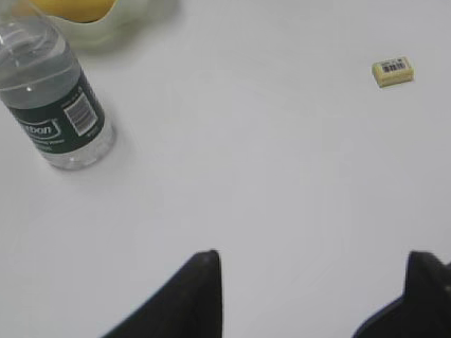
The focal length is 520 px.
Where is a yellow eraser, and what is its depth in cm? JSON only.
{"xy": [390, 72], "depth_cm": 46.6}
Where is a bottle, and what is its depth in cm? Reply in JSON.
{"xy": [25, 57], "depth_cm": 34.4}
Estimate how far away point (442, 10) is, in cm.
53.5
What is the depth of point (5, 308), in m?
0.36
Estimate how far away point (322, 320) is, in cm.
34.4
